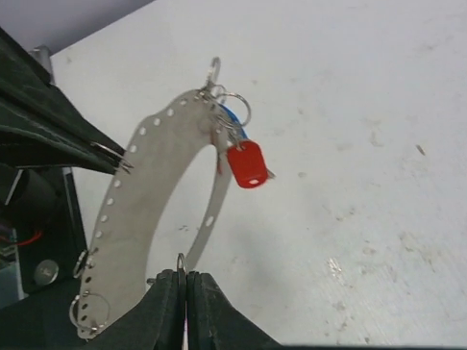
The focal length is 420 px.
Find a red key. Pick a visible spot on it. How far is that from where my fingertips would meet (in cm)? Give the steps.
Where the fingertips would meet: at (185, 280), depth ~ 14.9 cm
Red key: at (246, 162), depth ~ 25.4 cm
Forward = object depth - fingertip depth = 25.4 - 14.9 = 10.5 cm
Right of the fingertips ~ 3.5 cm
Down from the fingertips ~ -5.9 cm
Total distance = sqrt(forward**2 + right**2 + down**2) = sqrt(10.5**2 + 3.5**2 + (-5.9)**2) = 12.5 cm
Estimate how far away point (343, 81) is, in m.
0.445
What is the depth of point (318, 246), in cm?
38.1
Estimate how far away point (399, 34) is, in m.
0.447
